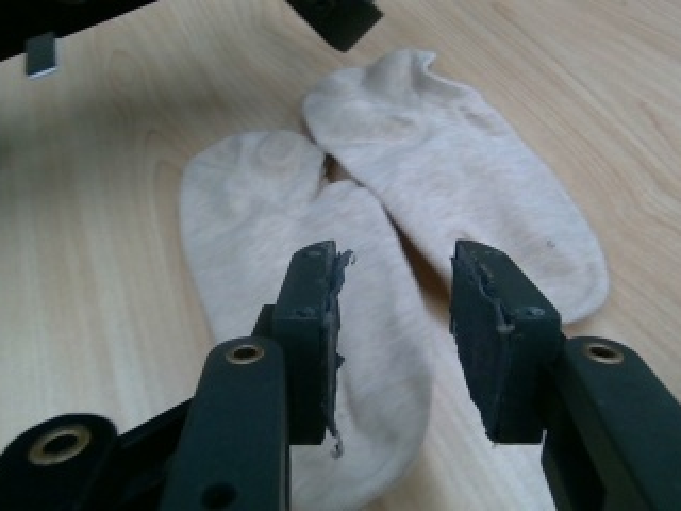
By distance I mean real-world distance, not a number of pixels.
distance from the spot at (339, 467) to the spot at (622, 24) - 0.278 meters.
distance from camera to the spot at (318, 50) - 0.286 meters.
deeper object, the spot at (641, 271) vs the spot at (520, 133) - The spot at (520, 133).
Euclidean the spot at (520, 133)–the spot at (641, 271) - 0.087 meters.
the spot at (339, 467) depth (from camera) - 0.141 meters.
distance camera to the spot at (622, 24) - 0.255 meters.
